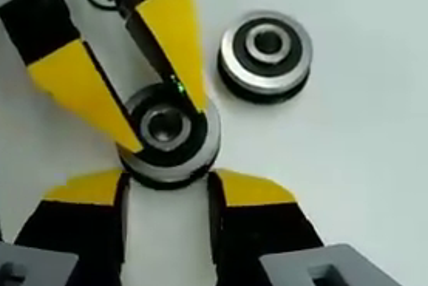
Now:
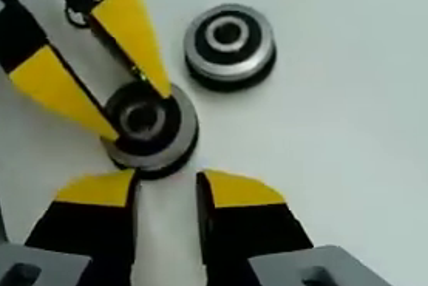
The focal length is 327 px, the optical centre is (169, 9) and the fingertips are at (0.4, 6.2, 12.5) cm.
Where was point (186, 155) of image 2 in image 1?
[206, 166]
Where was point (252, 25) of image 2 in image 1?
[294, 39]
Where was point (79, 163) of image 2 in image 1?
[83, 162]
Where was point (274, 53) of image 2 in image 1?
[308, 70]
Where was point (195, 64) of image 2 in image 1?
[229, 69]
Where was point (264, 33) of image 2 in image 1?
[305, 49]
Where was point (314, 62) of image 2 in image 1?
[345, 83]
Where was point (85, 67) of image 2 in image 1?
[108, 59]
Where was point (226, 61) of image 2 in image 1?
[263, 72]
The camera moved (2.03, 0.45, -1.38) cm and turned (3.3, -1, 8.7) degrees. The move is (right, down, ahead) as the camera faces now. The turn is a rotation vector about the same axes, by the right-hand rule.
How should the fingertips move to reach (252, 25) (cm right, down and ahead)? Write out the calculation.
In image 1: (294, 39)
Lens distortion: too large to triangulate
Depth by eye: about 14.8 cm
Right of the camera = (x - centre x) * depth / focal length = (252 - 169) * 14.8 / 327 = 3.8 cm
Down from the camera = (y - centre y) * depth / focal length = (25 - 9) * 14.8 / 327 = 0.7 cm
Offset = (right, down, depth) - fingertips = (3.8, 0.7, 14.8) - (0.4, 6.2, 12.5) = (3.4, -5.5, 2.3) cm
Would the fingertips close on that exact spot? no
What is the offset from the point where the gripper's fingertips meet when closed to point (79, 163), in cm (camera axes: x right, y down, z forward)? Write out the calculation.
In image 1: (83, 162)
Lens distortion: too large to triangulate
Depth by eye: about 14.1 cm
Right of the camera: about -4.3 cm
Down from the camera: about 7.4 cm
Offset = (right, down, depth) - fingertips = (-4.3, 7.4, 14.1) - (0.4, 6.2, 12.5) = (-4.7, 1.2, 1.6) cm
Would the fingertips close on that exact spot? no
